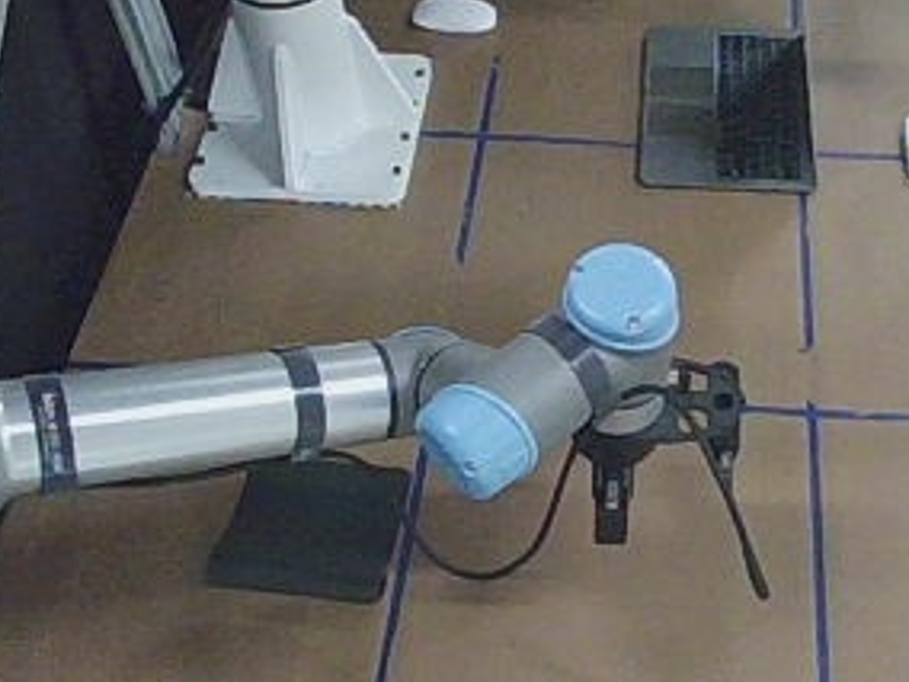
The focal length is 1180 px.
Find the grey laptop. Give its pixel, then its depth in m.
(680, 132), 1.475 m
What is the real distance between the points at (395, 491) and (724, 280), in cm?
45.0
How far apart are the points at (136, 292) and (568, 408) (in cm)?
76.2
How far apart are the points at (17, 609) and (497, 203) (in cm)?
68.3
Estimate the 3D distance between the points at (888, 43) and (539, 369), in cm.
105.1
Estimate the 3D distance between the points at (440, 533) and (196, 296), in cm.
42.7
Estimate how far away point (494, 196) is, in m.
1.418
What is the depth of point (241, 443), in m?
0.804
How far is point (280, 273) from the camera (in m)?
1.350
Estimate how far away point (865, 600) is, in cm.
111.5
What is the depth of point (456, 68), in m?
1.563
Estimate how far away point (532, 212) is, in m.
1.404
